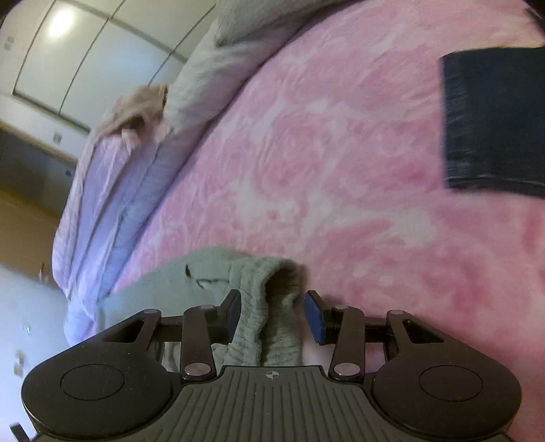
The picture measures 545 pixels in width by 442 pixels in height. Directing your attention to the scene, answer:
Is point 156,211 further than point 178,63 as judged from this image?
No

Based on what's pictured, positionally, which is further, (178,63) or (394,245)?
(178,63)

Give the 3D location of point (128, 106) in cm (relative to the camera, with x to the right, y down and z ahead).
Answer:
(-31.6, -28.6, 46.6)

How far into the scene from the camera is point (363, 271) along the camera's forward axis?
0.150m

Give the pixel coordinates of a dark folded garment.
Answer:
(494, 119)

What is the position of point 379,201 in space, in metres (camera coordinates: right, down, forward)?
(0.075, -0.021, 0.159)

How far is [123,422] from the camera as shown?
0.034 metres

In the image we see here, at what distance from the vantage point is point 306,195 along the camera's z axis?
0.217 meters

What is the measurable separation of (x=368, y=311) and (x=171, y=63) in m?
1.985

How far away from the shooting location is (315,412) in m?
0.043

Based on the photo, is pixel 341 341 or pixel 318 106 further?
pixel 318 106

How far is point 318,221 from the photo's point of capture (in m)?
0.195

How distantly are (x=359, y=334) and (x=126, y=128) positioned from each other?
1.856ft

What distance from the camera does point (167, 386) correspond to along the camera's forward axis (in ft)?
0.158

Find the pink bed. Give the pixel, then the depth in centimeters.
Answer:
[341,153], 20.3 centimeters

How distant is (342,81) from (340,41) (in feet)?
0.339

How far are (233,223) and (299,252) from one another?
0.117 meters

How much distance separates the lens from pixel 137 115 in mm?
452

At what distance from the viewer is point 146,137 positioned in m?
0.489
